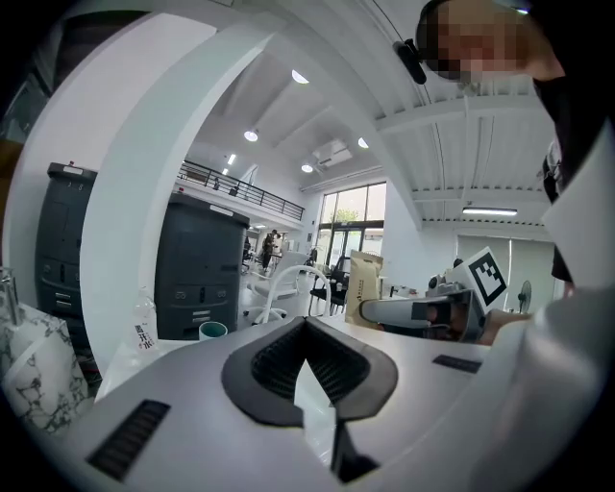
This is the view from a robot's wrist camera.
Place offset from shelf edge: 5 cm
Input: How far does the camera sit from the spot at pixel (381, 169)? [meters]
Output: About 4.36m.
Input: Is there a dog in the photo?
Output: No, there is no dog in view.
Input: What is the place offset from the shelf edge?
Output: 5 cm
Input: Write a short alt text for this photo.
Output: A wide fisheye view past a gripper into a bright, white-walled room with a high ceiling and an upper railing.
Input: Distance of the dark teal round cup at (211, 331) relative to the spot at pixel (401, 258)? [meters]
Output: About 4.73m.
Input: Let me know the depth of the spot at pixel (382, 188). [meters]
Output: About 4.85m.
Input: Range to the dark teal round cup at (211, 331)? [meters]
Output: About 0.35m.
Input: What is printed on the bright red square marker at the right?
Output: The marker is black and white, not red; it has a blocky pattern.
